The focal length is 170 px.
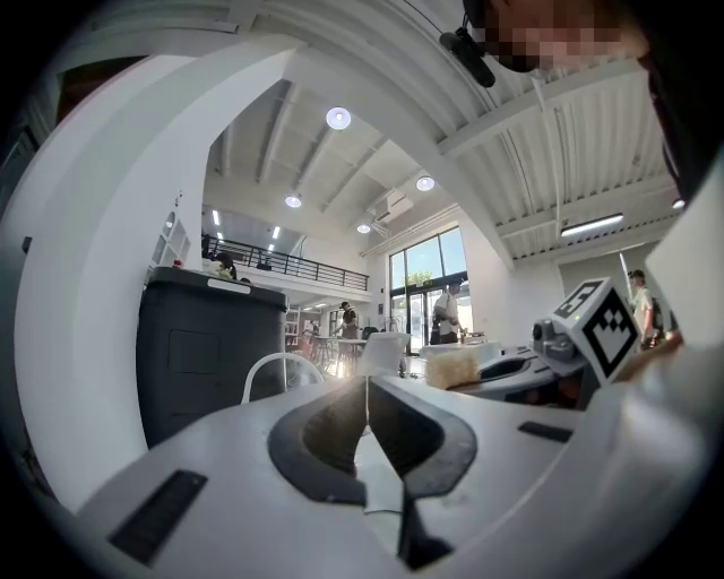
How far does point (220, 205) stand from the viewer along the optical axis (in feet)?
13.87

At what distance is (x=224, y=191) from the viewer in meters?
4.19

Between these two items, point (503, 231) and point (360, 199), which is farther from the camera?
point (360, 199)

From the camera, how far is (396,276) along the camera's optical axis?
682.3 centimetres

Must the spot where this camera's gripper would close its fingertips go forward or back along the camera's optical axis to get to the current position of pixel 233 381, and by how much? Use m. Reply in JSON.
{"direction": "forward", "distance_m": 0.315}

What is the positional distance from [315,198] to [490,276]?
6276 millimetres

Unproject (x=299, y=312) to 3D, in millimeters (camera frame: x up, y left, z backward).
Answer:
(-929, 2311, -6036)

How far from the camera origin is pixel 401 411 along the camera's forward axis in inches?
2.80

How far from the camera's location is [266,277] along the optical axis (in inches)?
215.26

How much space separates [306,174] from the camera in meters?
4.62

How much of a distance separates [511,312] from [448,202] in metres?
3.60

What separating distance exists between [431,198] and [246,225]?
21.203ft

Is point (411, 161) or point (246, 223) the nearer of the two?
point (411, 161)

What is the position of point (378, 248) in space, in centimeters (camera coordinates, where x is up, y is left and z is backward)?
(170.2, -72.5, -713.7)

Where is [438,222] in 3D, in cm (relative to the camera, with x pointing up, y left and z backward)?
(222.9, -260.6, -525.2)

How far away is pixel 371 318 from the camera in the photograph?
23.779ft

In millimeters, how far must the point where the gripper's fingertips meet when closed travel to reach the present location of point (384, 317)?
6806

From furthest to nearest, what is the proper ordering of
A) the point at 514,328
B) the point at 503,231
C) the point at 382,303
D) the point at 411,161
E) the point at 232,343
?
the point at 382,303, the point at 411,161, the point at 514,328, the point at 503,231, the point at 232,343

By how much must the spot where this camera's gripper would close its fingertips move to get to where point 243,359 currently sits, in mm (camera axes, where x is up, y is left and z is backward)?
(-183, 396, -360)

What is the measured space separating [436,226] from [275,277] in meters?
5.92

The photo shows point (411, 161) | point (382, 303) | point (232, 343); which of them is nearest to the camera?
point (232, 343)

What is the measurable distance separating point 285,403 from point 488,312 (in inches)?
191.85

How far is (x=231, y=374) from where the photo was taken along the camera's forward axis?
16.73 inches

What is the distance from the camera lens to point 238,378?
43.9 centimetres

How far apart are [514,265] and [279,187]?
292.85 inches

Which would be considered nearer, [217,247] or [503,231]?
[503,231]

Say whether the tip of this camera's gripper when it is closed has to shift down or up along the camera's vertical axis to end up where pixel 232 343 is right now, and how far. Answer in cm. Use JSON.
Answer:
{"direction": "down", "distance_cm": 12.5}
